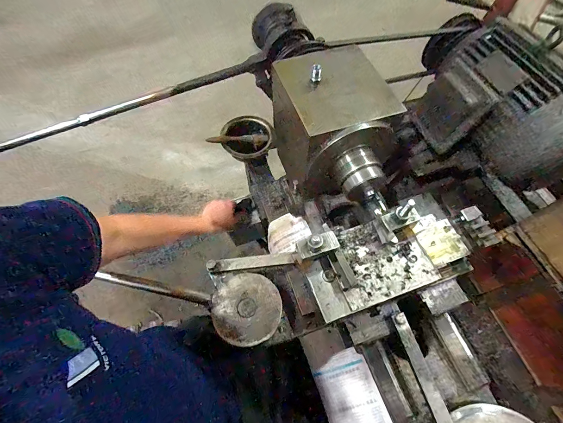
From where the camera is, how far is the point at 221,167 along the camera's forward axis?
1.623 m

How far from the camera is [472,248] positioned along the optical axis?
0.457 meters

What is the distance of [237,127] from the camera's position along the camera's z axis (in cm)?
73.0

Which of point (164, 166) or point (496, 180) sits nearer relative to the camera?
point (496, 180)

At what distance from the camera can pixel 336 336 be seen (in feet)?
1.708

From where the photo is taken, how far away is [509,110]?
0.493 meters

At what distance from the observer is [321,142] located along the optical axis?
411mm

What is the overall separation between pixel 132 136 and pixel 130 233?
1.545m

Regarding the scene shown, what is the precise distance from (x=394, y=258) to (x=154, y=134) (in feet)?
6.051

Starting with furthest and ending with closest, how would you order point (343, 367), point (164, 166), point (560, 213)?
point (164, 166)
point (343, 367)
point (560, 213)

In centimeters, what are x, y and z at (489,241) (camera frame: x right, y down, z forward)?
(32.6, 4.8, 44.7)

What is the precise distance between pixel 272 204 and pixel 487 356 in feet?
1.733

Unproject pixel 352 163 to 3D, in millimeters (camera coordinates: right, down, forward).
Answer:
(106, -72, 425)

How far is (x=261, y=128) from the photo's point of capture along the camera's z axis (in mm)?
737

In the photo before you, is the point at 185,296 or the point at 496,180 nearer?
the point at 185,296

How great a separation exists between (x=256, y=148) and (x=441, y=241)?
1.519 ft

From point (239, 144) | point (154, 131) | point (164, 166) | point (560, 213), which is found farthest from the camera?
point (154, 131)

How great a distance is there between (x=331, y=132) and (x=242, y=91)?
159.9cm

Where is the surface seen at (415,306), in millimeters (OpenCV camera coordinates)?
(215, 153, 459)

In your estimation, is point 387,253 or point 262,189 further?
point 262,189

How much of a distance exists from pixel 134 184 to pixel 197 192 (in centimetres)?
34.5

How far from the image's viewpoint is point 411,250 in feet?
1.364

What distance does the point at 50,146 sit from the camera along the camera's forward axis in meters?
1.605
